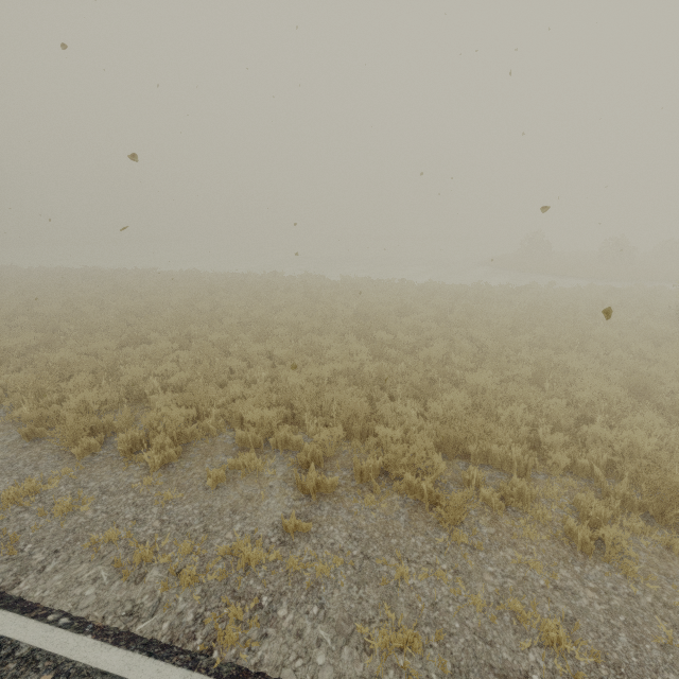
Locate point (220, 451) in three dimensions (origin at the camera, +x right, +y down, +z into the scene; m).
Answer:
(-2.01, 1.88, 5.70)

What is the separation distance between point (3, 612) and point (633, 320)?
16964 millimetres

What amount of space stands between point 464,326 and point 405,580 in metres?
8.68

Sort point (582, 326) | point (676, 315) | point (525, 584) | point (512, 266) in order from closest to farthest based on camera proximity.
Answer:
point (525, 584) → point (582, 326) → point (676, 315) → point (512, 266)

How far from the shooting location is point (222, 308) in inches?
562

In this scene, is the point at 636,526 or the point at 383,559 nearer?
the point at 383,559

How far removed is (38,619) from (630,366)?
37.2 feet

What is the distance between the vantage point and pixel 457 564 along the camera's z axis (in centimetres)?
377

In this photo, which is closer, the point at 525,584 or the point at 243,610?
the point at 243,610

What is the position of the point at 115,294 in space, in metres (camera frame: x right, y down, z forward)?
(-11.39, -2.29, 17.23)

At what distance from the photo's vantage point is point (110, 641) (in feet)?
9.86

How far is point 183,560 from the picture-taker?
12.7 ft

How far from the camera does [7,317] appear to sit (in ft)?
40.1

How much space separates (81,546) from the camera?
4.03 m

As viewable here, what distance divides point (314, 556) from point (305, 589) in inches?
14.8

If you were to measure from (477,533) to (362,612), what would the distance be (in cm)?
173

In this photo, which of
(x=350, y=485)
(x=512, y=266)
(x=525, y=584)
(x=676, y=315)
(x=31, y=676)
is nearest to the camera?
(x=31, y=676)

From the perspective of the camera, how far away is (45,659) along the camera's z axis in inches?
112

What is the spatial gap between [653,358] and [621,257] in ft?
78.9

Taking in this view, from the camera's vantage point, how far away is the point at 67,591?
3506mm

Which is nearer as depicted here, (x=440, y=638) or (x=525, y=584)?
(x=440, y=638)

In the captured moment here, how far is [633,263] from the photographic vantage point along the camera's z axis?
2639 cm

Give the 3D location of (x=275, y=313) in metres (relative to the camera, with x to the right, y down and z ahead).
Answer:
(-2.71, -1.10, 14.31)
